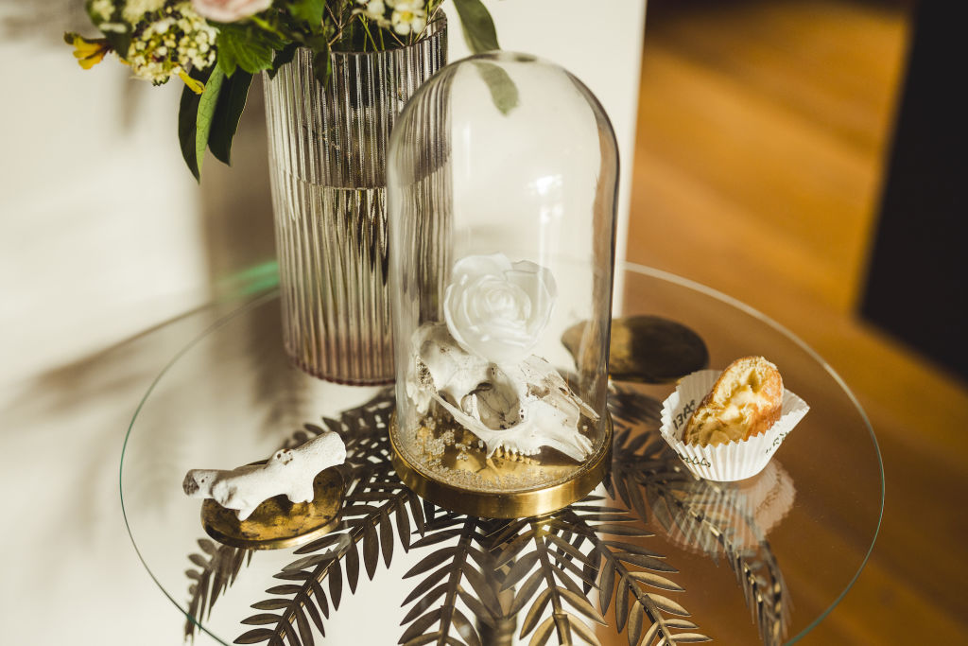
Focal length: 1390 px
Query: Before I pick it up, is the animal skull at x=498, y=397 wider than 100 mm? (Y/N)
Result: N
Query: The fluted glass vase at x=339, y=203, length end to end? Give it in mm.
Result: 180 mm
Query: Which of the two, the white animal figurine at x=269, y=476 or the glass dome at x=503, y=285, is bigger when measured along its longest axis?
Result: The glass dome
